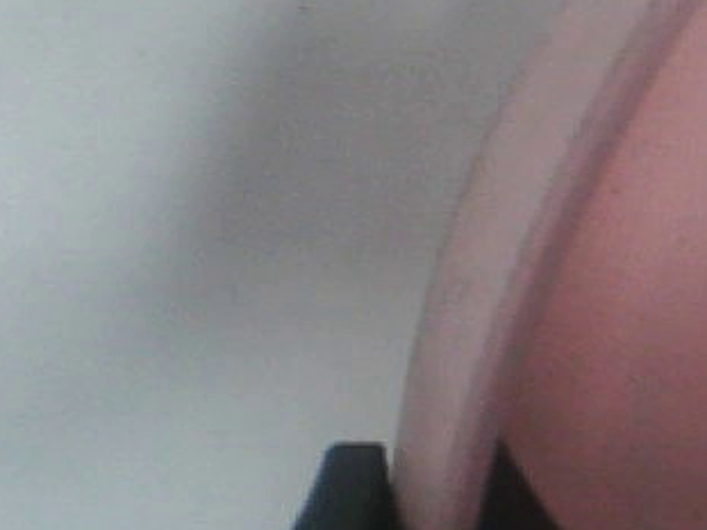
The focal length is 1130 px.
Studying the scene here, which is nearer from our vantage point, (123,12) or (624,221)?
(624,221)

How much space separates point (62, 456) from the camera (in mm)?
202

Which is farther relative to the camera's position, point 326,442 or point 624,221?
point 326,442

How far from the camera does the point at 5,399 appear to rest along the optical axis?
196mm

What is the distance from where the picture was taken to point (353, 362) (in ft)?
0.71

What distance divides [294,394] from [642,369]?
0.326 ft

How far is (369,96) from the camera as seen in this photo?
20.5cm

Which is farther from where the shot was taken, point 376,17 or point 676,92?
point 376,17

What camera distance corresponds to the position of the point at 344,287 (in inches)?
8.36

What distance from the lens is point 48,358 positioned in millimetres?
197

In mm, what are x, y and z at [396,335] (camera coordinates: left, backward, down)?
(-8, -218, 14)

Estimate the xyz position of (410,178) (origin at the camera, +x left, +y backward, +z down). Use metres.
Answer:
(-0.011, -0.212, -0.016)

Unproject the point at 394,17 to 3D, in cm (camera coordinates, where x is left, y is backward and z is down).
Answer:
(-0.7, -20.3, -4.5)

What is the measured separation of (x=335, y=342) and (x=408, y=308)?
16 mm

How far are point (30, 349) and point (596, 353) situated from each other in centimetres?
11.0

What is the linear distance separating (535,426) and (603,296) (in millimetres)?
15

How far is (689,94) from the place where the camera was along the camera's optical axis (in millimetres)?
116

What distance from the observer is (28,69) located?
0.605 feet

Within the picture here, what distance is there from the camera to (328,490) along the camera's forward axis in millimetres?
102

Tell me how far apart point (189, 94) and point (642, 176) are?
3.89 inches

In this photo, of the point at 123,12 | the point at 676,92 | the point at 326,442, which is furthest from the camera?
the point at 326,442

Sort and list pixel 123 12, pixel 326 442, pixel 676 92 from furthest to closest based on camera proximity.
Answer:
pixel 326 442 > pixel 123 12 > pixel 676 92

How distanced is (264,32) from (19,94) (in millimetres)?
42
